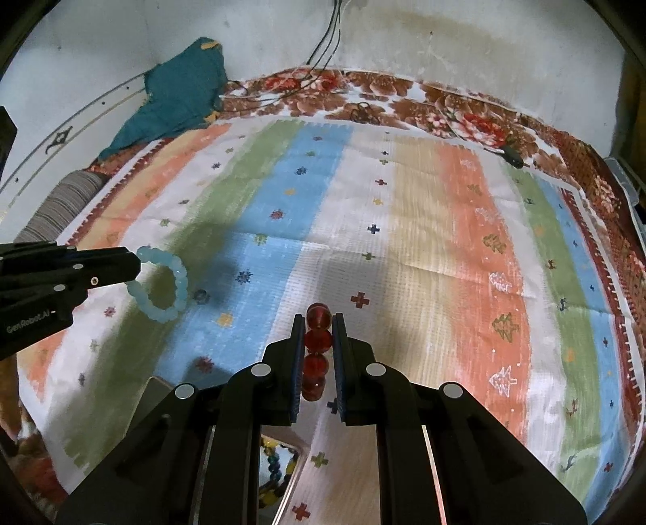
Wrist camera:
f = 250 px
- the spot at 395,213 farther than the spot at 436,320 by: 0.100 m.
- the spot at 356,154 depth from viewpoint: 0.452 m.
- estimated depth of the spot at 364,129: 0.528 m.
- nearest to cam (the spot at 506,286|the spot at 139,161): The spot at 506,286.
